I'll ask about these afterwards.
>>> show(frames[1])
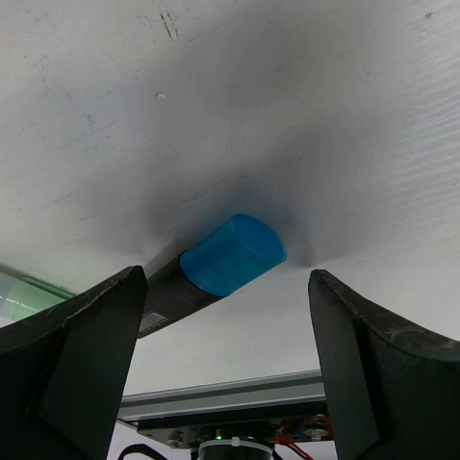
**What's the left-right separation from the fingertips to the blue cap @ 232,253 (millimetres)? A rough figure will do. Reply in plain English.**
Around 3 mm right.

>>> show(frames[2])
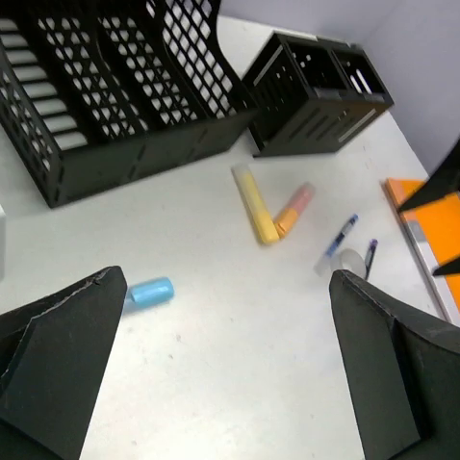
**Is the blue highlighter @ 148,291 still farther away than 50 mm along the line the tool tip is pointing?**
yes

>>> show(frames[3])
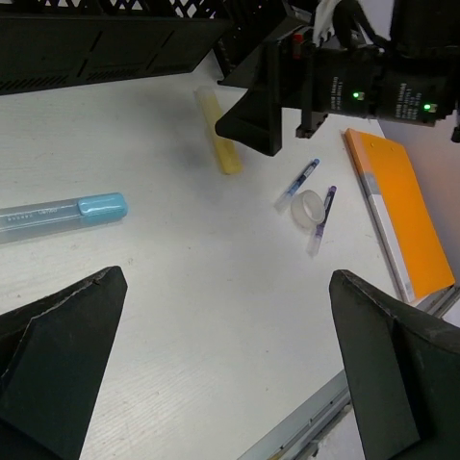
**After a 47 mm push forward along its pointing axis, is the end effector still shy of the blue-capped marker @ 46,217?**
yes

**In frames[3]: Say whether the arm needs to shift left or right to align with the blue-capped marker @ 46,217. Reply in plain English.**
The answer is left.

